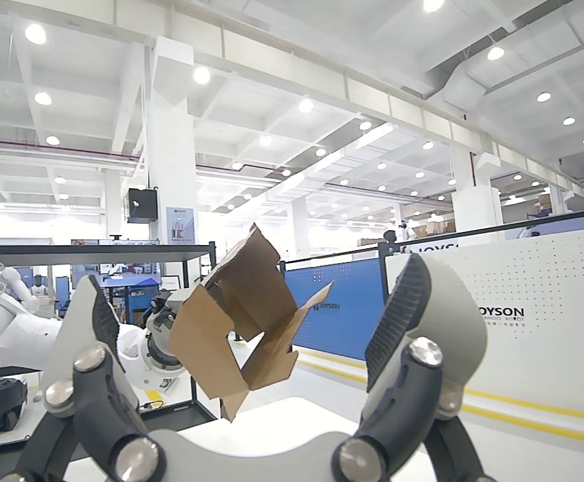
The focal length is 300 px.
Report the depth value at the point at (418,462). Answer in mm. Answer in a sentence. The point at (418,462) lies at roughly 527 mm from the camera.
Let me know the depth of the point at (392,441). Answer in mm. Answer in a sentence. The estimated depth of the point at (392,441) from the camera is 64 mm.
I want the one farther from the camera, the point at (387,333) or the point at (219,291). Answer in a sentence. Of the point at (387,333) and the point at (219,291), the one farther from the camera is the point at (219,291).
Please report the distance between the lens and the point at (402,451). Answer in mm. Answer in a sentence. The point at (402,451) is at a depth of 63 mm.
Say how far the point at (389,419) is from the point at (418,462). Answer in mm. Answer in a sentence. Between the point at (389,419) and the point at (418,462), the distance is 605 mm.
